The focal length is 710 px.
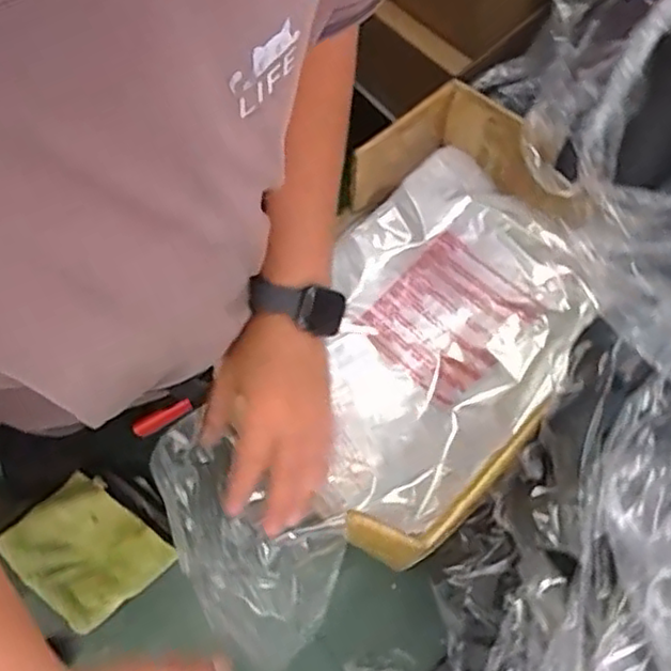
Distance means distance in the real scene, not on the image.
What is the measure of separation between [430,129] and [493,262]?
0.562 feet

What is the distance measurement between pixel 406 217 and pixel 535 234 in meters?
0.153

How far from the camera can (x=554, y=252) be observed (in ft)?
2.690

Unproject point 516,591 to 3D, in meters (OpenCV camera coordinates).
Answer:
(0.173, 0.244, 0.672)

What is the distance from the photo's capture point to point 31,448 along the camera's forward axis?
30.95 inches

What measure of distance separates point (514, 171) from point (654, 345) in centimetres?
33.3

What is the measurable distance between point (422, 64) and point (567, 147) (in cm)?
61.7

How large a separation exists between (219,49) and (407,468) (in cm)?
53.6

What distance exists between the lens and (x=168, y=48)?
10.51 inches

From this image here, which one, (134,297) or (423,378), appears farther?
(423,378)

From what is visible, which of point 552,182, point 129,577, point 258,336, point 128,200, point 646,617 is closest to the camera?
point 128,200

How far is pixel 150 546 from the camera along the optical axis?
0.776 metres

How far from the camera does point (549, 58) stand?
0.877m

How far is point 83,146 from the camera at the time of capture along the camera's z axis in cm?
27.1

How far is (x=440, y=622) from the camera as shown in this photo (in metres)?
0.742

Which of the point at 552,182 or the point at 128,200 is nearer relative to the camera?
the point at 128,200

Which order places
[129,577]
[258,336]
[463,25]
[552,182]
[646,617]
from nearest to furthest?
[646,617]
[258,336]
[552,182]
[129,577]
[463,25]

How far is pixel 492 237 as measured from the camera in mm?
839

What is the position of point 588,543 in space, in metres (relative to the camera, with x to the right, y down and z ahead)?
(0.199, 0.163, 0.555)

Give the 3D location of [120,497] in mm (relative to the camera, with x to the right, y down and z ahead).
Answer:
(-241, 181, 789)

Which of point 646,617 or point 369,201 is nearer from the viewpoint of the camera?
point 646,617

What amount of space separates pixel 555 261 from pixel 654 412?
1.152ft

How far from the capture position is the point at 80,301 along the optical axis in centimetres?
34.7
